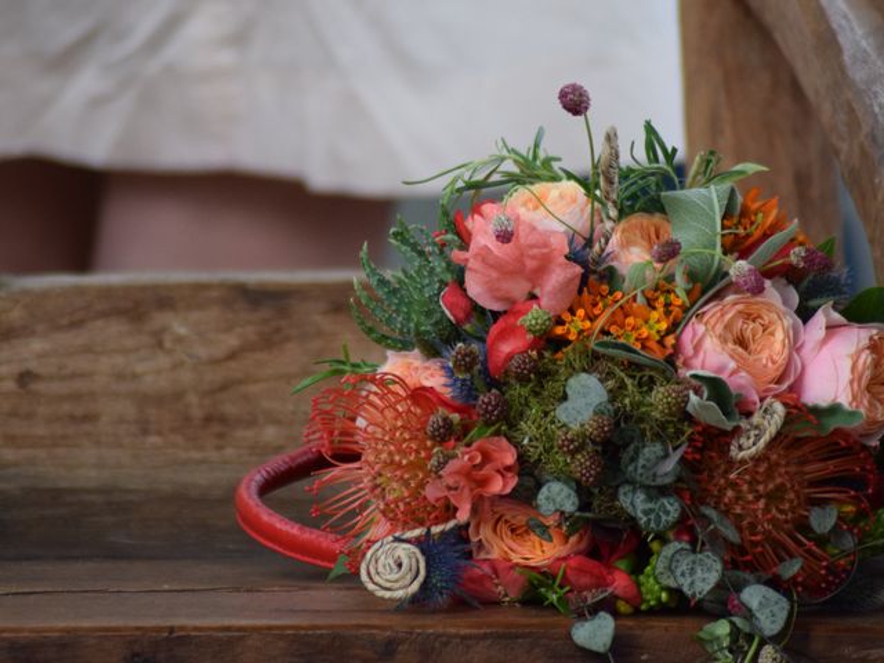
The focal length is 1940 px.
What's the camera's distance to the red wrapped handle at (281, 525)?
114.9 cm.
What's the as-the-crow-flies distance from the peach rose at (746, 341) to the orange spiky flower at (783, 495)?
8.3 cm.
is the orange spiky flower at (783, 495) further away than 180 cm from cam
No.
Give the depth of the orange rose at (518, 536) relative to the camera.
103.9 cm.
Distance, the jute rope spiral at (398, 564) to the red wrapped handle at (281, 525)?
14.3 cm.
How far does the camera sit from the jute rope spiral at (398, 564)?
102.6 cm.
